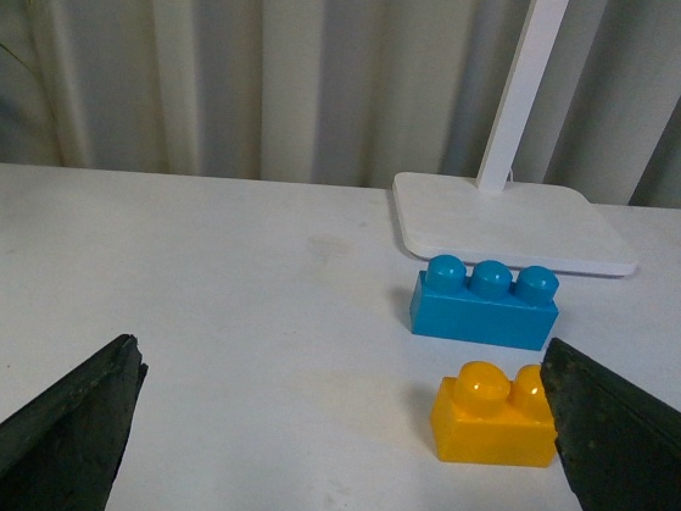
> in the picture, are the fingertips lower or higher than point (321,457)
The fingertips are higher in the picture.
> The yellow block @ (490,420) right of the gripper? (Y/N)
Y.
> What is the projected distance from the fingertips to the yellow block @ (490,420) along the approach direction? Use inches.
About 3.9 inches along the axis.
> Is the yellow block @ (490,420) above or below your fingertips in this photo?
The yellow block @ (490,420) appears below the fingertips in the photo.
